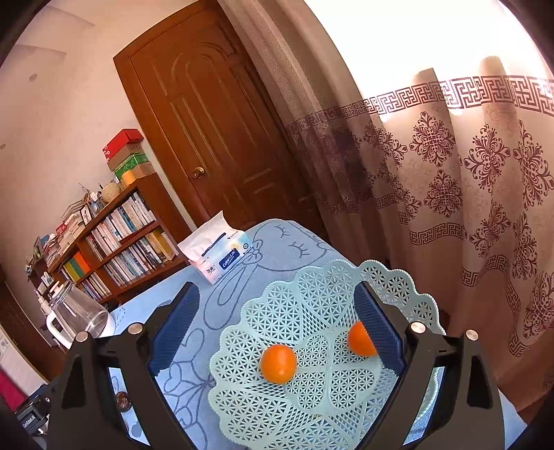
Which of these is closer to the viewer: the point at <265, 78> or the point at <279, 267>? The point at <279, 267>.
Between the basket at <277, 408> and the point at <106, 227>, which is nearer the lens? The basket at <277, 408>.
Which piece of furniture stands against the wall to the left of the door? A wooden bookshelf
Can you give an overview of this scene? A tilted view of a room shows a table with a blue patterned covering, holding a pale green perforated basket with two orange balls or fruits in it. Behind the table are a brown wooden door, a shelf full of books and a sheer brown curtain. Two dark gripper fingers reach in from the bottom of the picture.
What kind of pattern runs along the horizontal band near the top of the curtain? A Greek key (meander) pattern
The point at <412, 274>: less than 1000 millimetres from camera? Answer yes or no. Yes.
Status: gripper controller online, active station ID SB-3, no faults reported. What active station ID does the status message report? The active station ID is SB-3.
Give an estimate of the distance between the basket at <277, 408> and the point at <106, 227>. 1522 millimetres.
